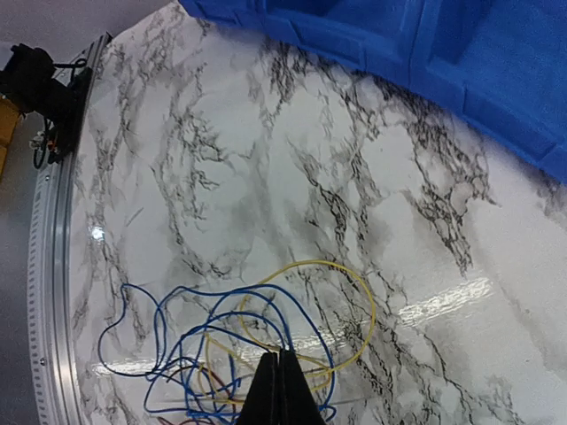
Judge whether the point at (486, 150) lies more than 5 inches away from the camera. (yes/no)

Yes

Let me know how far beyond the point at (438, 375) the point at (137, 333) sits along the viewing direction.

3.4 inches

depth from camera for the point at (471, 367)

6.0 inches

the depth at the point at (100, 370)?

9.6 inches

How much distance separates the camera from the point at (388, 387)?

6.6 inches

